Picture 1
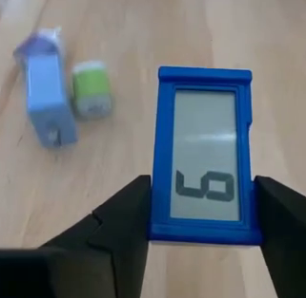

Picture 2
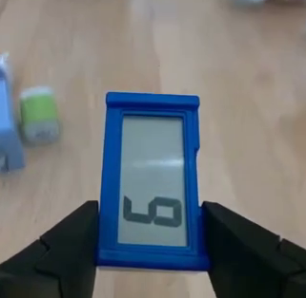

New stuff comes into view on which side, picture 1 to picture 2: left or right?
right
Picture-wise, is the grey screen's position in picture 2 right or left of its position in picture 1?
left
